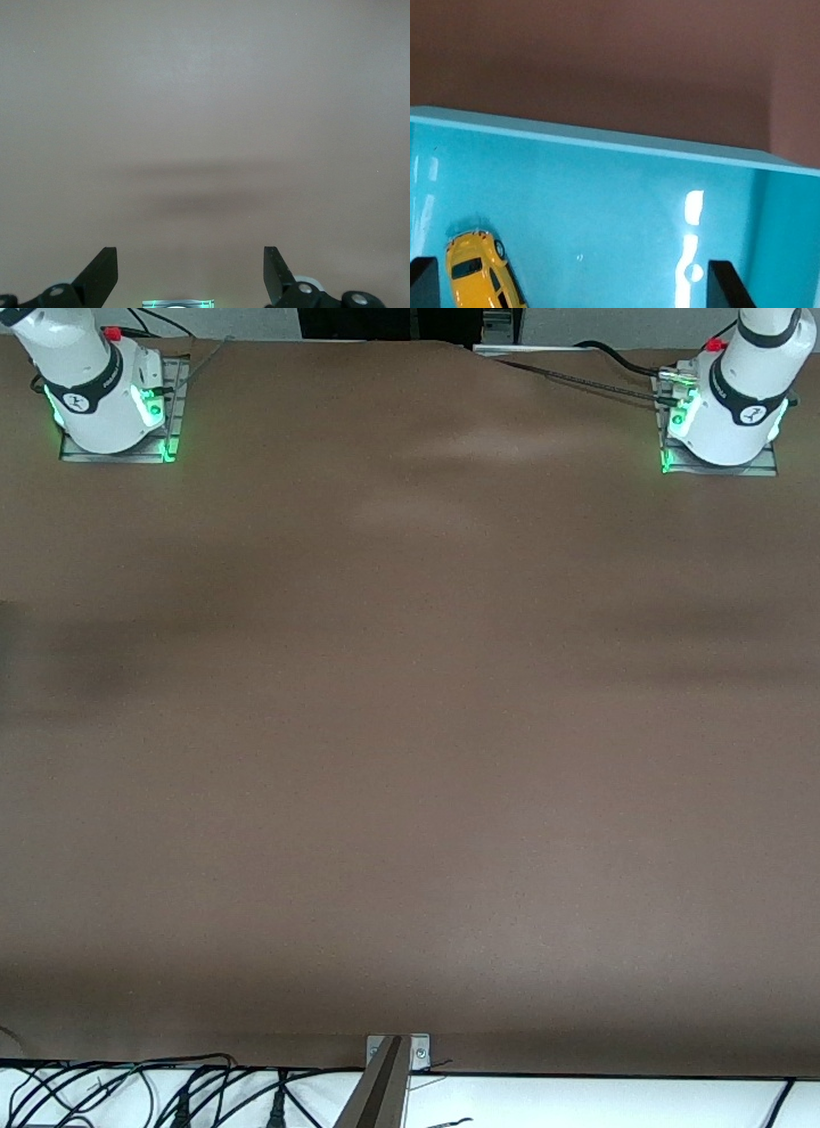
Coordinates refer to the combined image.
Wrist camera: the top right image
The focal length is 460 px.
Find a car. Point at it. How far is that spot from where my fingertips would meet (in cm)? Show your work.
Where the fingertips would meet: pixel (576, 270), depth ≈ 16.4 cm
Car: pixel (488, 290), depth ≈ 36.0 cm
Forward = object depth - fingertip depth = 36.0 - 16.4 = 19.6 cm
Right of the fingertips ≈ -8.3 cm
Down from the fingertips ≈ 8.8 cm
Total distance = sqrt(forward^2 + right^2 + down^2) = sqrt(19.6^2 + (-8.3)^2 + 8.8^2) = 23.0 cm
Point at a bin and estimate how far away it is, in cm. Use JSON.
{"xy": [794, 232], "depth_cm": 32.6}
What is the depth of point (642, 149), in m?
0.280
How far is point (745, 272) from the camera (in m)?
0.388
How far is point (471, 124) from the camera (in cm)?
28.4
